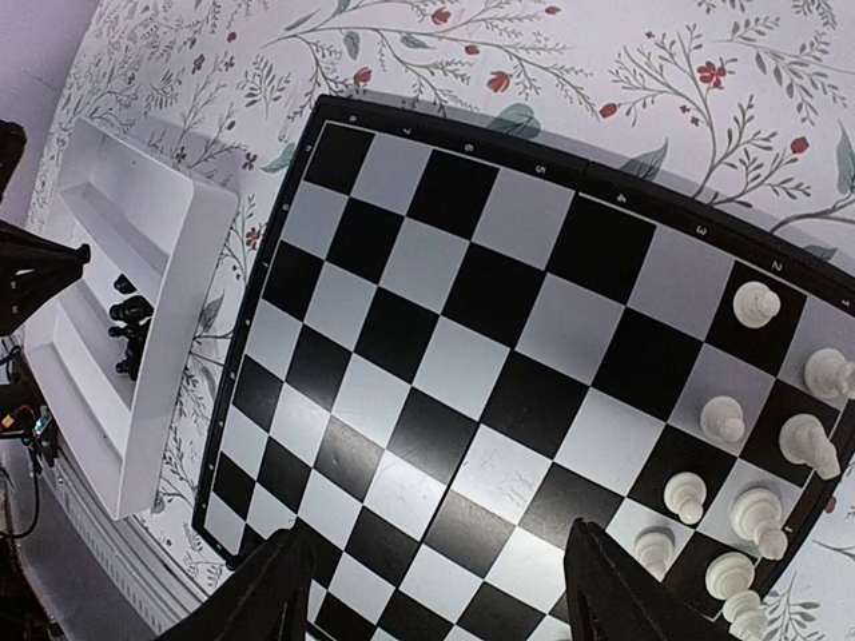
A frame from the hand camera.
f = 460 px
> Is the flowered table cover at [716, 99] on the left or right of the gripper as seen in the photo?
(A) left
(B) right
B
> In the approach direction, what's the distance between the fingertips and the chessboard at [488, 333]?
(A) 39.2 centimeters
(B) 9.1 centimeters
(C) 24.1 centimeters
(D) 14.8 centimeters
B
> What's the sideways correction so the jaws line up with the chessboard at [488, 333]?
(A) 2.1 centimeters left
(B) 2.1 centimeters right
B
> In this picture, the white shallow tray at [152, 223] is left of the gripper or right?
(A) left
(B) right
A
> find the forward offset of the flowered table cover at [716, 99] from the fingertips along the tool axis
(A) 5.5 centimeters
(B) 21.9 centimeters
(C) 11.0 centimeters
C
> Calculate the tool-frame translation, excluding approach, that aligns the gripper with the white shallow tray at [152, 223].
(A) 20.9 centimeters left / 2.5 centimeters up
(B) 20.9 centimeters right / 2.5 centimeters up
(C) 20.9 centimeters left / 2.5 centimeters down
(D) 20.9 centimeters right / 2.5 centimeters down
A
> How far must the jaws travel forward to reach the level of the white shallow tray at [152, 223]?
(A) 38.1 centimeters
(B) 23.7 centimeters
B
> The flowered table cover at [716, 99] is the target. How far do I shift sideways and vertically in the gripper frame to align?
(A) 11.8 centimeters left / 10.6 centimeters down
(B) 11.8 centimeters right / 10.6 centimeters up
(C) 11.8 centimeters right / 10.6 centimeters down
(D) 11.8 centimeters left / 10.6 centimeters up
B
